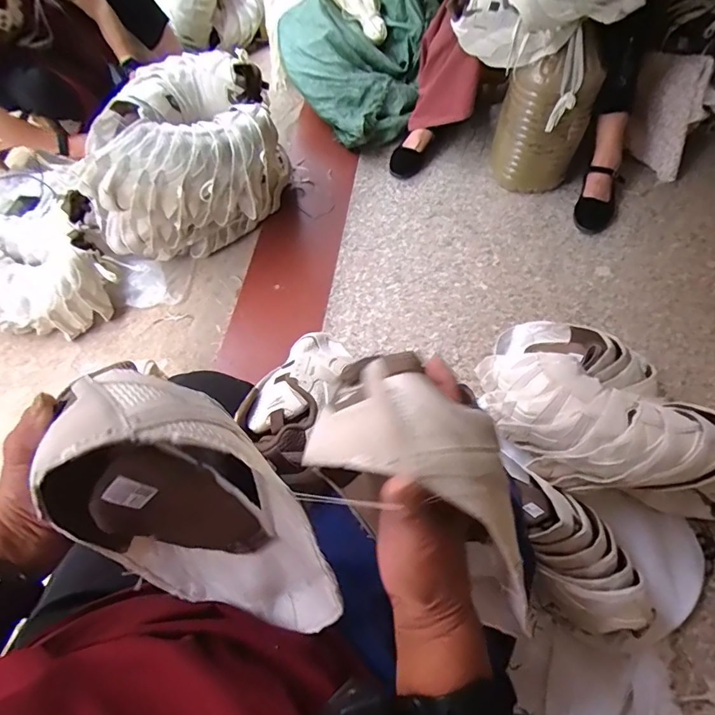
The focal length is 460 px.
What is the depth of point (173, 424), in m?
0.276
